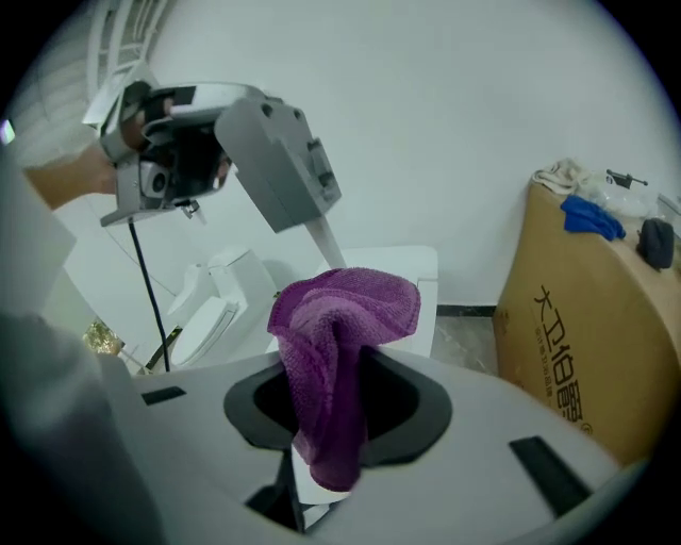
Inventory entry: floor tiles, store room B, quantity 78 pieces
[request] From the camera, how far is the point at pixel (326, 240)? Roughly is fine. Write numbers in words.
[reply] one hundred fifty millimetres
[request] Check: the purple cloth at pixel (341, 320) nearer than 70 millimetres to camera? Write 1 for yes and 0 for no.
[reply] 0
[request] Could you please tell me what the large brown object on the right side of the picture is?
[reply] It is a cardboard box.
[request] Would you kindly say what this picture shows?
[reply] The picture shows a gripper holding a purple cloth in a room with white toilets and a large cardboard box.
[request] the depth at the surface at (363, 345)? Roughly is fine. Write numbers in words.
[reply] ninety-three millimetres
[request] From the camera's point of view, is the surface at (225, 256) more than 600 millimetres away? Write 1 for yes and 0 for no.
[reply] 1
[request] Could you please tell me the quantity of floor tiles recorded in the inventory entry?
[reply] The recorded quantity is 78 pieces.
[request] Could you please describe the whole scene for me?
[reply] A gripper with black pads holds a purple cloth in a room with pale walls. White toilets stand in the background, and a hand on the left is holding a grey and white device. On the right is a large cardboard box with Chinese characters on its side and a few items on top, including something blue.
